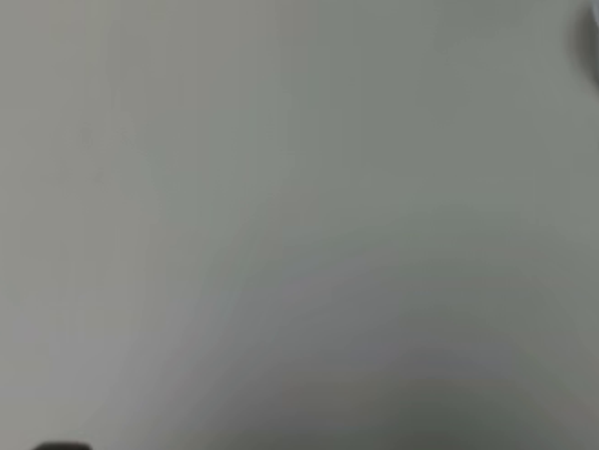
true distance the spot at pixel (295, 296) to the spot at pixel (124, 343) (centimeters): 5.9
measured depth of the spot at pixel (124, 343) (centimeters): 37.6
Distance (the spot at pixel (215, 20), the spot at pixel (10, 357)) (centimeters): 16.6
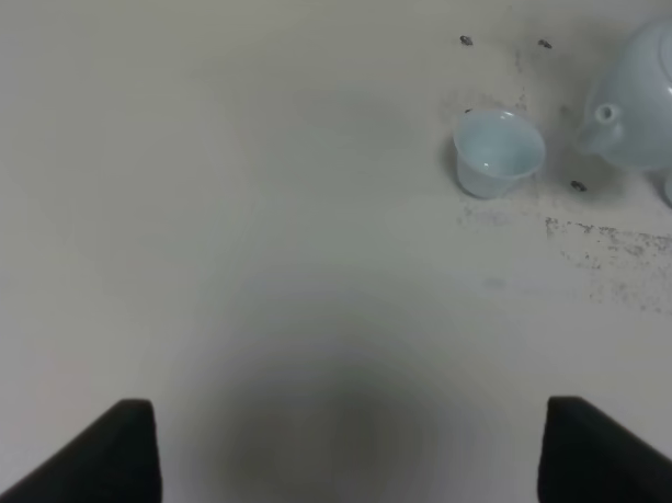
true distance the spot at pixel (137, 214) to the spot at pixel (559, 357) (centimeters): 26.8
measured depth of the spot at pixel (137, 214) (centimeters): 41.5
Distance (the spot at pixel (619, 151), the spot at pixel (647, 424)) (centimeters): 15.3
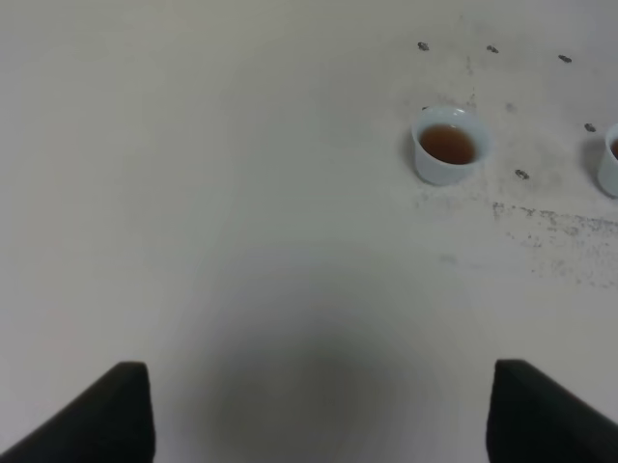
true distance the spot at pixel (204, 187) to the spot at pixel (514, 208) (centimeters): 23.5
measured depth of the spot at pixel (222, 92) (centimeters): 49.2
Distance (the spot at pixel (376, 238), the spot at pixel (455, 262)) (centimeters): 5.8
